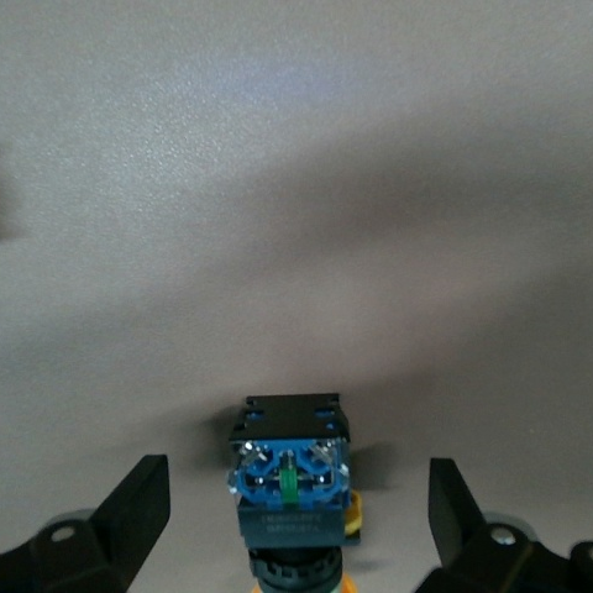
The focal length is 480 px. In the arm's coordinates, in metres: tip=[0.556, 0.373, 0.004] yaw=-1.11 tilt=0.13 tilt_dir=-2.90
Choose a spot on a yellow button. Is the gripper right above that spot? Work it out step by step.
Yellow button: pixel (292, 475)
Going straight down, the gripper lands at: (303, 472)
Offset right in the image ≈ 0.000 m
Offset up in the image ≈ 0.015 m
Image right, in the arm's axes = (cos(yaw), sin(yaw)) = (cos(-1.11), sin(-1.11)) = (0.445, -0.896)
Image up, in the arm's axes = (-sin(yaw), cos(yaw)) = (0.896, 0.445)
Move = offset right × image right + offset up × image up = 0.000 × (0.445, -0.896) + 0.015 × (0.896, 0.445) = (0.013, 0.007) m
Goal = tip + move = (0.556, 0.373) + (0.013, 0.007) = (0.569, 0.380) m
Distance to move = √(0.013² + 0.007²) = 0.015 m
Lined up (within 0.02 m)? 0.015 < 0.02, so yes
